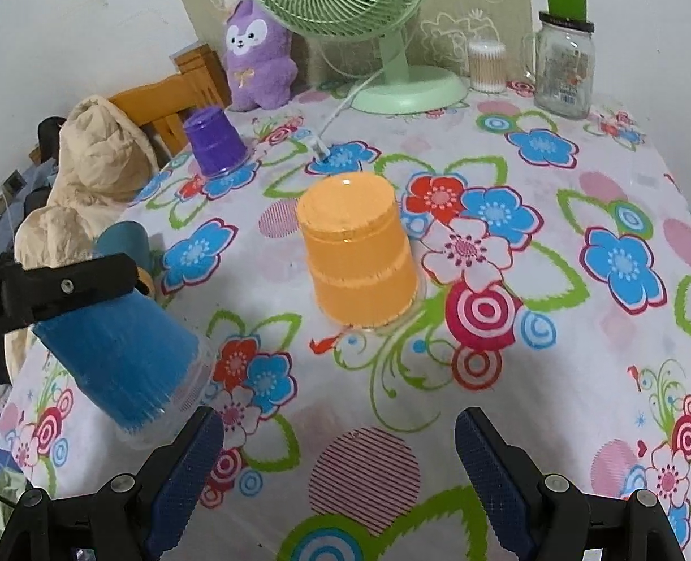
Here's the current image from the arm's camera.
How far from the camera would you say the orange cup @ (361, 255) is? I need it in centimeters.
~17.4 cm
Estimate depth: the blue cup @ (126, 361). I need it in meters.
~0.126 m
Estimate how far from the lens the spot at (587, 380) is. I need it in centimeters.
~16.2 cm
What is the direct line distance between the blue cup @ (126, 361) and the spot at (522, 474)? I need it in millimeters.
~152 mm
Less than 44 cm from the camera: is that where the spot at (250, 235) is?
Yep
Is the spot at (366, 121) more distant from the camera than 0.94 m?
Nope
